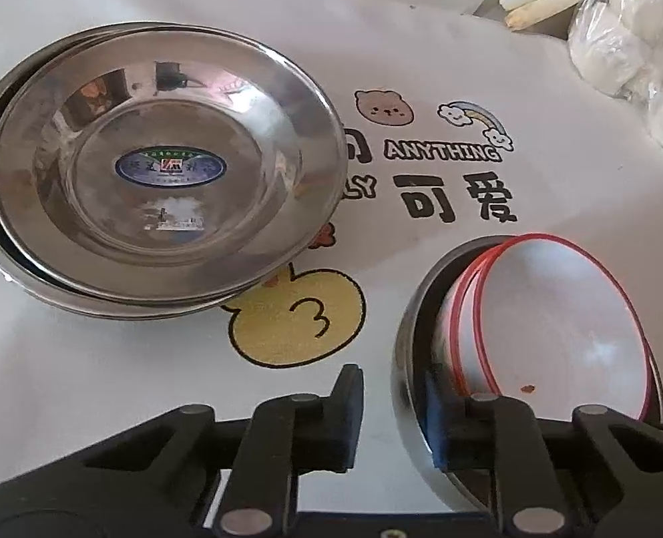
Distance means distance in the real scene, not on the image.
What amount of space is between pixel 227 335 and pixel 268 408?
0.10 m

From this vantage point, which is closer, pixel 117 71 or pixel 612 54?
pixel 117 71

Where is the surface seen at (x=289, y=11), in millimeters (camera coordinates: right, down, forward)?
(-34, -182, 321)

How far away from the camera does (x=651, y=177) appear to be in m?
0.38

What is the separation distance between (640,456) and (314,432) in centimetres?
6.4

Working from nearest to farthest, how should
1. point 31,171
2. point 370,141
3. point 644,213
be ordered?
point 31,171, point 370,141, point 644,213

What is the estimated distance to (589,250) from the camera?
0.959ft

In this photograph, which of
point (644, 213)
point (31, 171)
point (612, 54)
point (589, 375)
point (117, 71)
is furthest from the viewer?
point (612, 54)

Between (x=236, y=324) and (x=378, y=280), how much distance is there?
0.07m

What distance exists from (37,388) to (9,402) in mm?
13

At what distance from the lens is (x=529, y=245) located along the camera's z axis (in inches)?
6.25

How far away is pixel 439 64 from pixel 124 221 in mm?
261

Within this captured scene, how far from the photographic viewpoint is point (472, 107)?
330 mm

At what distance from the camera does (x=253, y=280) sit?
0.17 m

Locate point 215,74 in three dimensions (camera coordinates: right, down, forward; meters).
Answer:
(-0.061, -0.098, 0.237)

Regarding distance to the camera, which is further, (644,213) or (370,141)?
(644,213)

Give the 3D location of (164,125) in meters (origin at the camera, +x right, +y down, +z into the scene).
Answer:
(-0.082, -0.069, 0.227)

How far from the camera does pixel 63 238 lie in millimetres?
171

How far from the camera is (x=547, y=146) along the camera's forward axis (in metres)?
0.34

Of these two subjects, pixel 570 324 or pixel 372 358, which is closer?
pixel 570 324

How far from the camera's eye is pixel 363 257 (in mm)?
236

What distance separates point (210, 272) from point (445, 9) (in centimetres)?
34.9

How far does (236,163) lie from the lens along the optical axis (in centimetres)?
22.7
